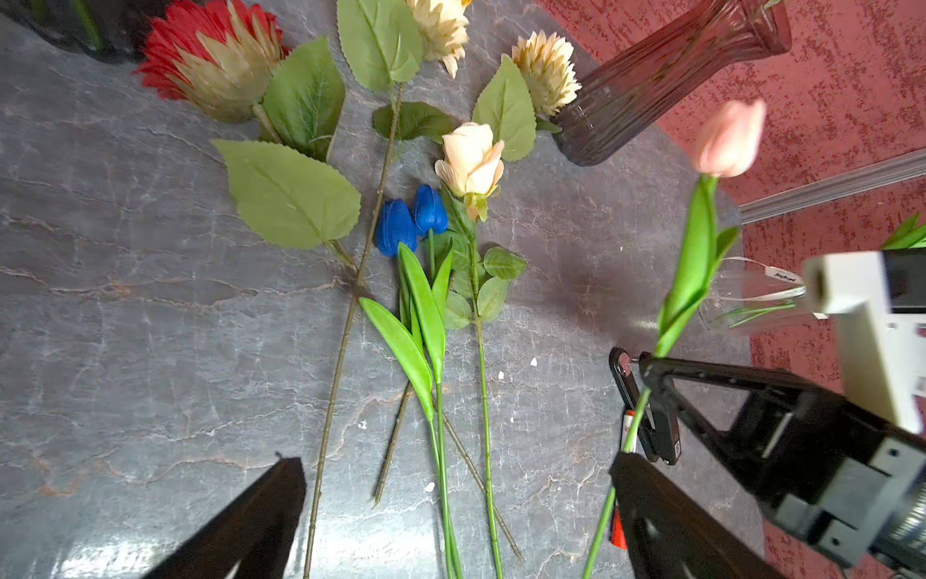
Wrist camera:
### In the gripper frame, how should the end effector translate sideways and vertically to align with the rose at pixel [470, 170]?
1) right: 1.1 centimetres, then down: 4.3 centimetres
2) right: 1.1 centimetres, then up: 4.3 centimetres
2

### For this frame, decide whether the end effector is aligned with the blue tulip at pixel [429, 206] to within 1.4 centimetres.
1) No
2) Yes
1

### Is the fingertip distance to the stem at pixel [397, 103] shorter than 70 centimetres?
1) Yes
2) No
1

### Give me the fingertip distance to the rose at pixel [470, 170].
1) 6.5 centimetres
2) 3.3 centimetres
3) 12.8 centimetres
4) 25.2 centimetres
4

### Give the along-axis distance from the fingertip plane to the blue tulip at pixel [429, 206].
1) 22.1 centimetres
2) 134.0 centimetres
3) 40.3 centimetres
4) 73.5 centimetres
1

